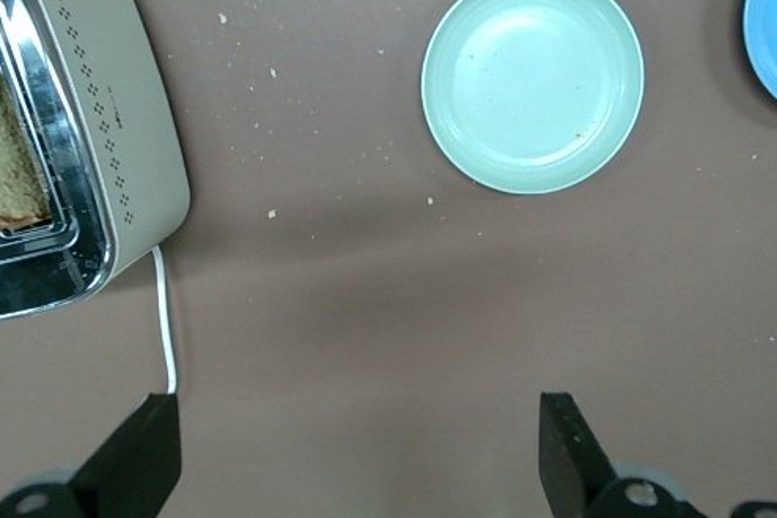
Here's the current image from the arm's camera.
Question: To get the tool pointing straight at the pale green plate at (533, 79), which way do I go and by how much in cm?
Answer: right by 13.1, then up by 11.4

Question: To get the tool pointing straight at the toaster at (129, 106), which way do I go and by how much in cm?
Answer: left by 19.7, then up by 8.8

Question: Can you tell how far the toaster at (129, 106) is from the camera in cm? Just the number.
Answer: 46.4

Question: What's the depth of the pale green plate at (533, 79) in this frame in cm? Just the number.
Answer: 55.1

